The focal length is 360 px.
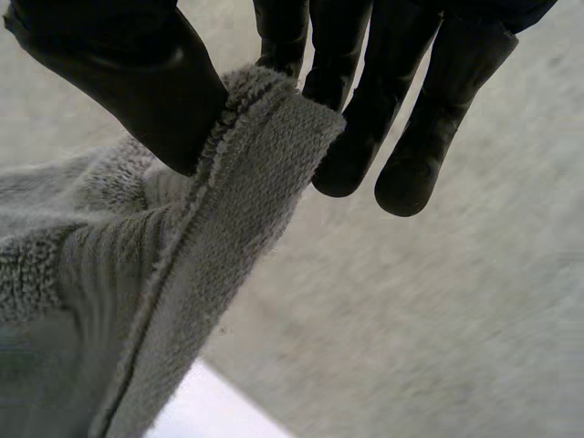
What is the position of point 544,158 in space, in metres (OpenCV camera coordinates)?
(0.453, -0.102, 0.631)

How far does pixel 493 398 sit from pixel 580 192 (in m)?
0.397

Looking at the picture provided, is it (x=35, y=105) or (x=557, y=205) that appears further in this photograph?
(x=35, y=105)

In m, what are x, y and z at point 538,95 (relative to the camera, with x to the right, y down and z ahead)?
(0.444, -0.215, 0.632)

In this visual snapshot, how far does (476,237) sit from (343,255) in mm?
241

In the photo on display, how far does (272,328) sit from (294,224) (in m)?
0.199

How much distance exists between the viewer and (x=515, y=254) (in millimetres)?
637

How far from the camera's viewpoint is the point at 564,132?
0.628 m

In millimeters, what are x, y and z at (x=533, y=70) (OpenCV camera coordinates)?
(434, -258, 632)

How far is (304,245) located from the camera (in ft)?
2.216

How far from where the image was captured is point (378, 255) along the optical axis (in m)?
0.662

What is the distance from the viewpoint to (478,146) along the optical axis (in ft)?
2.121

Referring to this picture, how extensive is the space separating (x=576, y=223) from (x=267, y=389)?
0.631m

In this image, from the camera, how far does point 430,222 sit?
654mm

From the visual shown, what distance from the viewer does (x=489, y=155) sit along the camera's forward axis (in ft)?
2.113

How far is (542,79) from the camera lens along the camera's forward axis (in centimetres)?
63.0

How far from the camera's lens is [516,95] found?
0.637m

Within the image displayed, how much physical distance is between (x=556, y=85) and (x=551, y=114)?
0.171 ft

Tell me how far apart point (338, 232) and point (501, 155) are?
1.056ft

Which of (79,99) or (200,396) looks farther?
(79,99)
